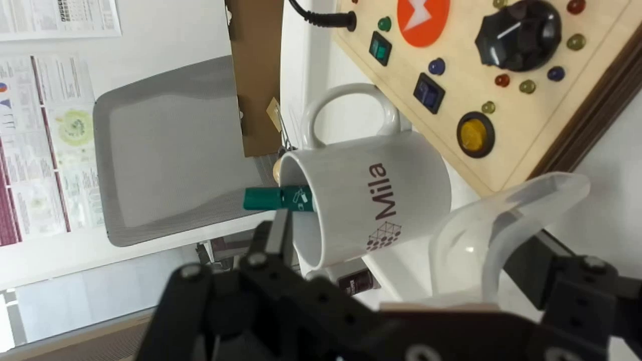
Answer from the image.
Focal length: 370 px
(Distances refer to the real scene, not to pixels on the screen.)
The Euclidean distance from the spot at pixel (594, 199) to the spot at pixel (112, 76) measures 136.6 inches.
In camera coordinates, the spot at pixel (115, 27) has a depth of 110.7 inches.
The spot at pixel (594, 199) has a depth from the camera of 6.4 inches.
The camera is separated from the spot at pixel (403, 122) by 11.0 inches.
